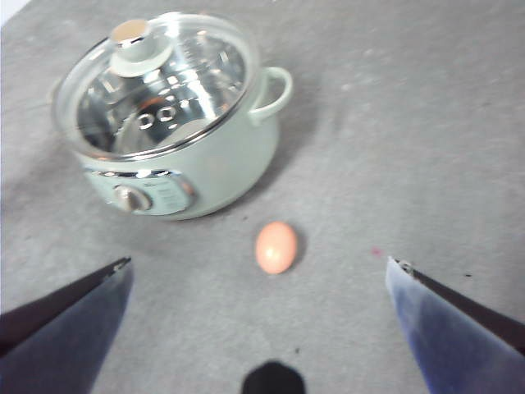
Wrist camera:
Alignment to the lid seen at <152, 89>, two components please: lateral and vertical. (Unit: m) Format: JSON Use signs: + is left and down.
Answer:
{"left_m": 0.155, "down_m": -0.025}
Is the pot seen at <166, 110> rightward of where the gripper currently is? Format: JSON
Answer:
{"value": false}
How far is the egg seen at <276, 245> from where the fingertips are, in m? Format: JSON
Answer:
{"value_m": 0.255}
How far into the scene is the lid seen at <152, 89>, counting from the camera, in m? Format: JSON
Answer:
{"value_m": 0.497}
